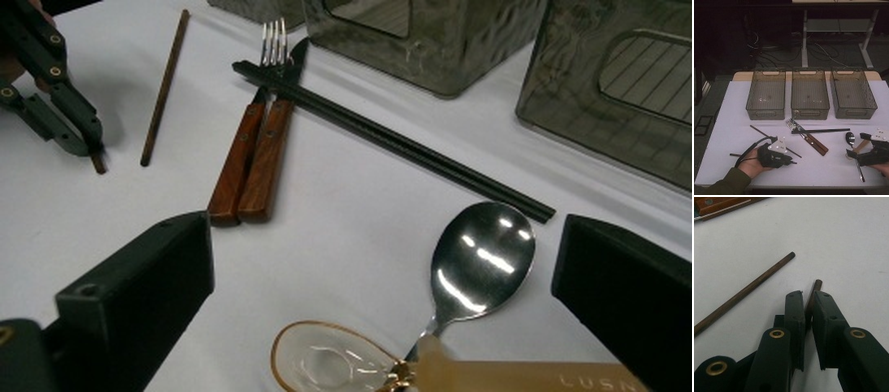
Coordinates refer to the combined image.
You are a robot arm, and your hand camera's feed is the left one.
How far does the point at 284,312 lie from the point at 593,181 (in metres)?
0.159

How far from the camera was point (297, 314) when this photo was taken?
0.147 metres

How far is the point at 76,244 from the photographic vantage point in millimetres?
188

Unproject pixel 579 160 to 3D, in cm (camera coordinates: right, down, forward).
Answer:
(12.0, -1.8, 18.2)

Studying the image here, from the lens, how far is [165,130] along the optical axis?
249mm

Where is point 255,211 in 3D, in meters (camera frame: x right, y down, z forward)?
(-0.044, 0.007, 0.172)

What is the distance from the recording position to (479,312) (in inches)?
5.30

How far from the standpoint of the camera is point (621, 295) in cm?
7.1

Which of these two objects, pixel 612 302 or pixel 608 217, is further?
pixel 608 217

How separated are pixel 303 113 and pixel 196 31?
203mm

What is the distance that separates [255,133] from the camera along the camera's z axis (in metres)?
0.217

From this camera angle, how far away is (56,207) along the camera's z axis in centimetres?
20.9

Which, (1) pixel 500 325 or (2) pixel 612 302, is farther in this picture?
(1) pixel 500 325

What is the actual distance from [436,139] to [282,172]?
3.58 inches

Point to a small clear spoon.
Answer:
(327, 363)

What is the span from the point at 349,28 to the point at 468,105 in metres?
0.102

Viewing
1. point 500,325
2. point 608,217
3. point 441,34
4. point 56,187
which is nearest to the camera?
point 500,325

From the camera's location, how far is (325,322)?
0.471ft

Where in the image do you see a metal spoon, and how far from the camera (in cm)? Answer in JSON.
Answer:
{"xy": [480, 261], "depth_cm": 14.0}
